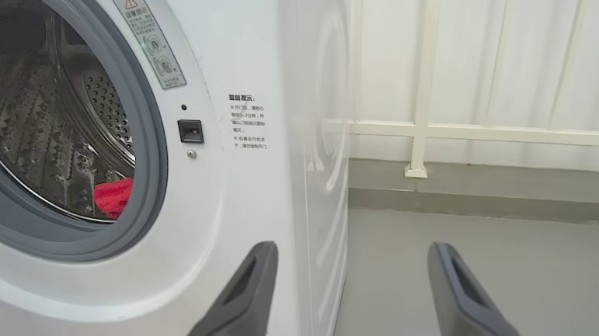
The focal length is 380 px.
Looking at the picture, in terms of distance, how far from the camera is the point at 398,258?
87.3cm

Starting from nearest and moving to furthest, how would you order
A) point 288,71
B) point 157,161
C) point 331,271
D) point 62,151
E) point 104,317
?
point 288,71, point 157,161, point 104,317, point 331,271, point 62,151

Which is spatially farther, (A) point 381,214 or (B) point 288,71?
(A) point 381,214

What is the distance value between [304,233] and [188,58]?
0.195m

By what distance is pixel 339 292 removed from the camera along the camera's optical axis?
71.3 centimetres

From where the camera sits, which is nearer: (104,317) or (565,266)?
(104,317)

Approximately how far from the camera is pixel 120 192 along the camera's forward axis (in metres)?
0.507

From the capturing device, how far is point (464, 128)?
1.042 metres

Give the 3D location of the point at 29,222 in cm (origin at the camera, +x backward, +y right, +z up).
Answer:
(-49.1, -33.2, -6.8)

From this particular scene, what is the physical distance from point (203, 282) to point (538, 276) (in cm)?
75.0

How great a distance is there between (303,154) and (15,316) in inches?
17.32

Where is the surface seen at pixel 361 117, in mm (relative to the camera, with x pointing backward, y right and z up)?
(-1154, 189, 154)

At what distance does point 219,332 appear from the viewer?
0.069 m

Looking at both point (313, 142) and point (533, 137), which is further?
point (533, 137)

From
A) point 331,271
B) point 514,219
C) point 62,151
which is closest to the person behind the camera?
point 331,271

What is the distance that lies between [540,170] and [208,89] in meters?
1.188

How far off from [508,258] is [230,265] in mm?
748

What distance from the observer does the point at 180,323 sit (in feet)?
1.425

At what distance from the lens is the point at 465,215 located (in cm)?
104.7

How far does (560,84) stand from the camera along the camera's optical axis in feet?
3.225

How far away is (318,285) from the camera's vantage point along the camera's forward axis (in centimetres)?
47.6

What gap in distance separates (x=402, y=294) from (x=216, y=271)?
505 mm

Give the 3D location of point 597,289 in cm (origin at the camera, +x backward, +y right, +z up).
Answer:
(-72.5, 63.4, -26.0)
